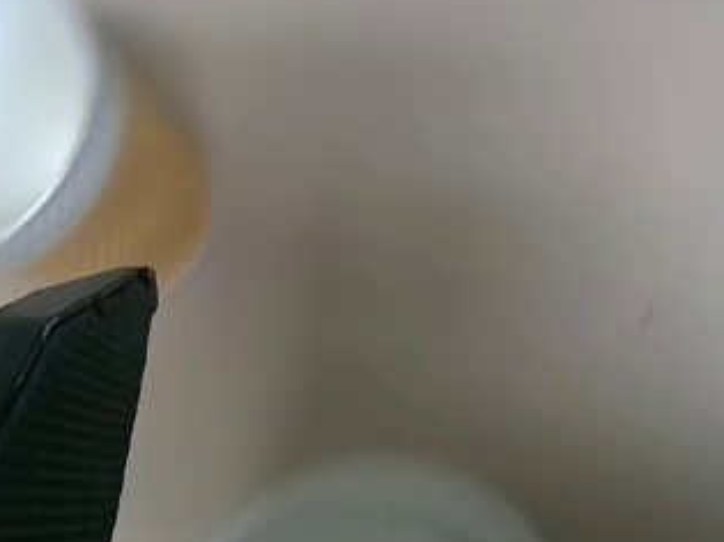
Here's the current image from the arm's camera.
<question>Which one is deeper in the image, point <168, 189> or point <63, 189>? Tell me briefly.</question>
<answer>Point <168, 189>.</answer>
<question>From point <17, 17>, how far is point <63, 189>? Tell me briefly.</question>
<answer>roughly 5.0 centimeters</answer>
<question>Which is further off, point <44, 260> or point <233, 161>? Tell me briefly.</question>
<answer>My answer is point <233, 161>.</answer>
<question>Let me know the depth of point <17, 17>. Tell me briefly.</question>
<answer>21.8 centimeters or so.</answer>
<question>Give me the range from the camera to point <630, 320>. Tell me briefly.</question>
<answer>I'd say 22.9 centimeters.</answer>
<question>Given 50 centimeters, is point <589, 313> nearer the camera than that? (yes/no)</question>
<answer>yes</answer>
